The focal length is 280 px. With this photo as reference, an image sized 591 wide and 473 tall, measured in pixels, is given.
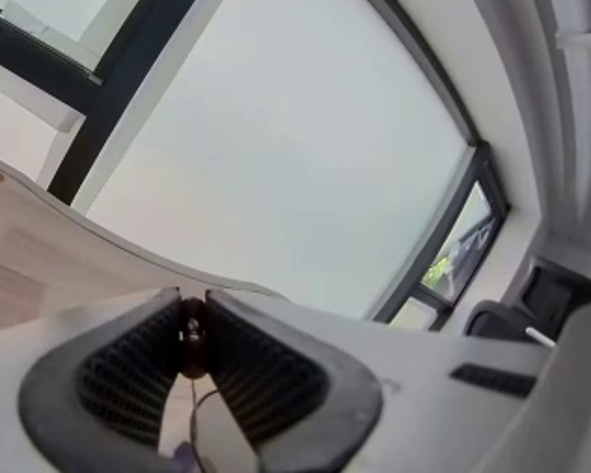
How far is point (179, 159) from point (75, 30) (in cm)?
48.6

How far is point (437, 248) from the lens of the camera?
5.421ft

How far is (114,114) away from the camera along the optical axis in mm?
526

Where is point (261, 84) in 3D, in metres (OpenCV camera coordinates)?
(-0.081, -0.463, 0.792)

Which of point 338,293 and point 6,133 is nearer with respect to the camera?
point 6,133

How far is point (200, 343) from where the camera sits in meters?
0.100

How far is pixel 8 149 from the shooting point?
466 mm

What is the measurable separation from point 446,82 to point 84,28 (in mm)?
1469

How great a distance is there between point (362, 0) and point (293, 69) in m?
0.423

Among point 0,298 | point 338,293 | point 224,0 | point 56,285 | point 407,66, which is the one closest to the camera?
point 0,298

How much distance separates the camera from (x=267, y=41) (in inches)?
29.08

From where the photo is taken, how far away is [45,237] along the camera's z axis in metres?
0.255

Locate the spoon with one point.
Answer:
[220, 449]

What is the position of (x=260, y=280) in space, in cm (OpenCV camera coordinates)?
(-13.4, 17.4, 115.2)

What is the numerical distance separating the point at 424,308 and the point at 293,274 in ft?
4.302

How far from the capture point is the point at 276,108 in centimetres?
85.6

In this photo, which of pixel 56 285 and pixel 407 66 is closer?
pixel 56 285

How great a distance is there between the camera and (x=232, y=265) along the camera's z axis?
3.434 feet
